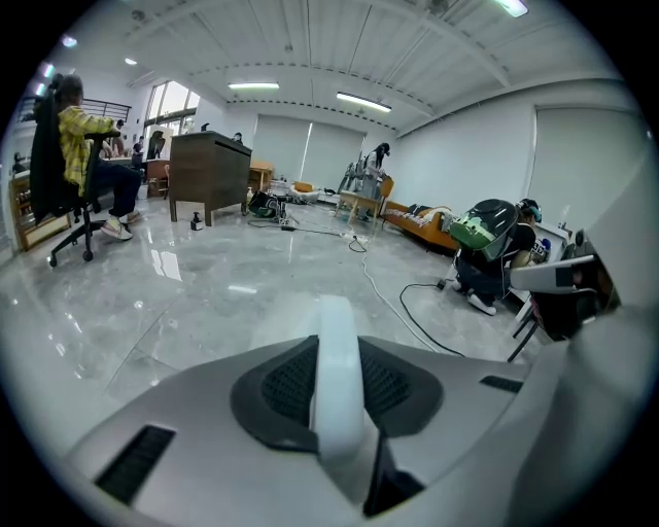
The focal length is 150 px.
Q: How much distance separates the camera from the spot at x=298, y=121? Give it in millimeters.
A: Depth: 3779 millimeters.
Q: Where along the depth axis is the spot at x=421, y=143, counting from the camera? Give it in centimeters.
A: The camera is 284.2 centimeters from the spot at x=421, y=143.
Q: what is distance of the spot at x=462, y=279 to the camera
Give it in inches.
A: About 35.1 inches from the camera.
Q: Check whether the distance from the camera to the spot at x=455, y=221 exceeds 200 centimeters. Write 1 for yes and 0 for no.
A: 0
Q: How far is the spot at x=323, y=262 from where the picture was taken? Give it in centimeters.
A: Maybe 93.7 centimeters.
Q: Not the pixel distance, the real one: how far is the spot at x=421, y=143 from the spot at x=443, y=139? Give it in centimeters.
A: Looks like 77.0 centimeters.
